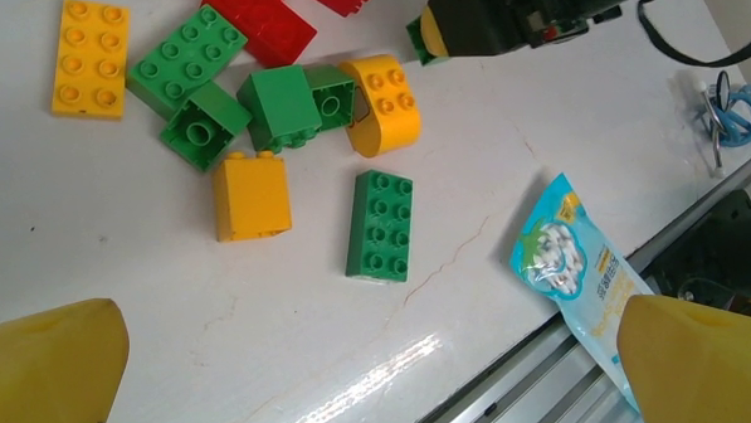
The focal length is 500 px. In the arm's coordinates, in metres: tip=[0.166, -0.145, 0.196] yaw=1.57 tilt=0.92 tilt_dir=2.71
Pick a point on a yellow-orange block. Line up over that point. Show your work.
Yellow-orange block: at (92, 44)
Where the gripper would land: (192, 325)
Gap right in the image ≈ -0.068 m
Gap up in the image ≈ 0.136 m
Image right, in the arm's axes = (cos(yaw), sin(yaw)) = (cos(1.57), sin(1.57)) = (0.001, 1.000)
Image up, in the arm's axes = (-sin(yaw), cos(yaw)) = (-1.000, 0.001)
Move = gap right × image right + gap up × image up = -0.068 × (0.001, 1.000) + 0.136 × (-1.000, 0.001) = (-0.136, -0.068) m
Goal = tip + move = (0.166, -0.145) + (-0.136, -0.068) = (0.030, -0.213) m
Length of the move = √((-0.136)² + (-0.068)²) = 0.152 m
Lined up already (within 0.02 m)? 0.152 ≥ 0.02, so no
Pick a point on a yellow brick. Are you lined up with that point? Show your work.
Yellow brick: at (385, 124)
Where the gripper would land: (192, 325)
Gap right in the image ≈ 0.092 m
Gap up in the image ≈ 0.112 m
Image right, in the arm's axes = (cos(yaw), sin(yaw)) = (cos(1.57), sin(1.57)) = (0.001, 1.000)
Image up, in the arm's axes = (-sin(yaw), cos(yaw)) = (-1.000, 0.001)
Move = gap right × image right + gap up × image up = 0.092 × (0.001, 1.000) + 0.112 × (-1.000, 0.001) = (-0.112, 0.092) m
Goal = tip + move = (0.166, -0.145) + (-0.112, 0.092) = (0.054, -0.053) m
Length of the move = √((-0.112)² + 0.092²) = 0.145 m
Lined up (within 0.02 m)? 0.145 ≥ 0.02, so no
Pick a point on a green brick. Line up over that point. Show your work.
Green brick: at (201, 48)
Where the gripper would land: (192, 325)
Gap right in the image ≈ -0.015 m
Gap up in the image ≈ 0.144 m
Image right, in the arm's axes = (cos(yaw), sin(yaw)) = (cos(1.57), sin(1.57)) = (0.001, 1.000)
Image up, in the arm's axes = (-sin(yaw), cos(yaw)) = (-1.000, 0.001)
Move = gap right × image right + gap up × image up = -0.015 × (0.001, 1.000) + 0.144 × (-1.000, 0.001) = (-0.144, -0.015) m
Goal = tip + move = (0.166, -0.145) + (-0.144, -0.015) = (0.022, -0.160) m
Length of the move = √((-0.144)² + (-0.015)²) = 0.145 m
Lined up already (within 0.02 m)? 0.145 ≥ 0.02, so no
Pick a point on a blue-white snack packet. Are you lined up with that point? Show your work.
Blue-white snack packet: at (565, 258)
Where the gripper would land: (192, 325)
Gap right in the image ≈ 0.258 m
Gap up in the image ≈ 0.044 m
Image right, in the arm's axes = (cos(yaw), sin(yaw)) = (cos(1.57), sin(1.57)) = (0.001, 1.000)
Image up, in the arm's axes = (-sin(yaw), cos(yaw)) = (-1.000, 0.001)
Move = gap right × image right + gap up × image up = 0.258 × (0.001, 1.000) + 0.044 × (-1.000, 0.001) = (-0.044, 0.258) m
Goal = tip + move = (0.166, -0.145) + (-0.044, 0.258) = (0.122, 0.113) m
Length of the move = √((-0.044)² + 0.258²) = 0.262 m
Lined up (within 0.02 m)? 0.262 ≥ 0.02, so no
